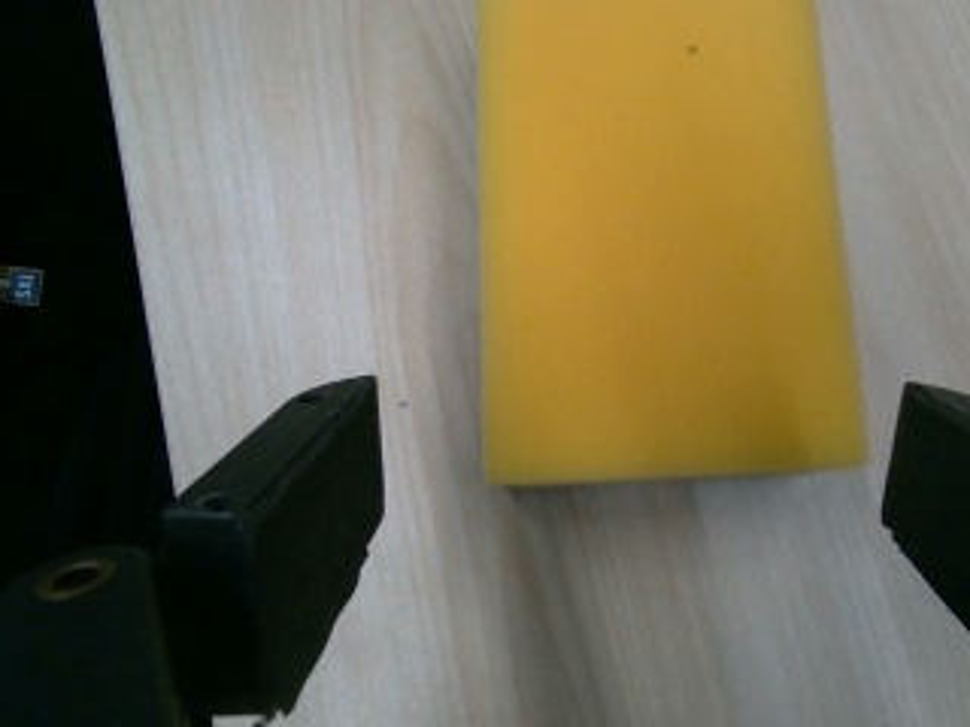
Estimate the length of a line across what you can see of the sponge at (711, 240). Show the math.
True size ~ 6.7 cm
Edges: (483, 244), (841, 238)
Size in the image = sqrt((841 - 483)**2 + (244 - 238)**2) = 358 px
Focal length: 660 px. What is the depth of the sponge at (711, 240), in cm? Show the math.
Distance = focal length * true size / size in the image = 660 * 6.7 / 358 = 12.4 cm
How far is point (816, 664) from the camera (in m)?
0.143
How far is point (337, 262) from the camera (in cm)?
15.4
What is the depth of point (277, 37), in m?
0.164
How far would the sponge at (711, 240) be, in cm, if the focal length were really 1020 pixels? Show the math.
Distance = focal length * true size / size in the image = 1020 * 6.7 / 358 = 19.1 cm
